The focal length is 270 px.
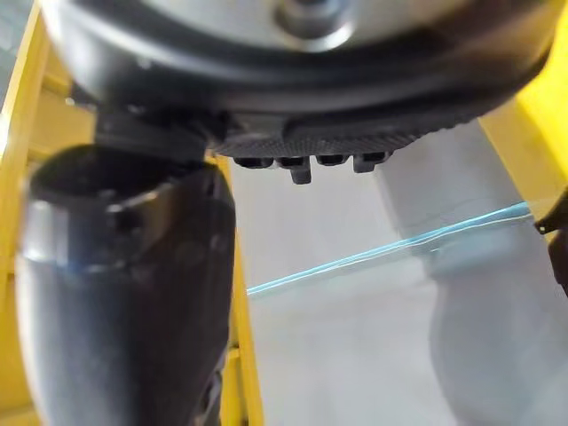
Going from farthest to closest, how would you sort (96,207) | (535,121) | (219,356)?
(535,121), (219,356), (96,207)

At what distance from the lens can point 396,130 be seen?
6.8cm

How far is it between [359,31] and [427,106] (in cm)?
2.4

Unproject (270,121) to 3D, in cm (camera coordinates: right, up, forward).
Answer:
(-0.5, 2.2, 6.1)

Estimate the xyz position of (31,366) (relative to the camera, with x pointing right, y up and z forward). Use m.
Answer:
(-0.049, -0.028, 0.050)

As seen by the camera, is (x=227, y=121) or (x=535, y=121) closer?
(x=227, y=121)

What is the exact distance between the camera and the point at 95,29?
47mm

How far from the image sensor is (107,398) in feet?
0.155

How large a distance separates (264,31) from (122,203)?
0.040 metres

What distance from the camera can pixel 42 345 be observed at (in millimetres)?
49

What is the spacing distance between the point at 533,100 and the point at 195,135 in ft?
0.491

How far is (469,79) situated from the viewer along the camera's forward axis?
0.188ft

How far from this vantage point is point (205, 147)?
0.066 m

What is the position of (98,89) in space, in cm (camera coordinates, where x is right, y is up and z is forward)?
(-3.8, 2.6, 5.4)

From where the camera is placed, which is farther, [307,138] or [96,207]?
[307,138]

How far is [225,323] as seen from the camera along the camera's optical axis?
69 mm

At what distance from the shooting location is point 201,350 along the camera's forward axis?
5.9 centimetres

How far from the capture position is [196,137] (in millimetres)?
64

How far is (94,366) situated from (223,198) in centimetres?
4.2

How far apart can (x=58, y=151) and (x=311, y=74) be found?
0.565ft

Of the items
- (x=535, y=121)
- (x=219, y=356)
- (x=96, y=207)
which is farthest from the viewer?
(x=535, y=121)
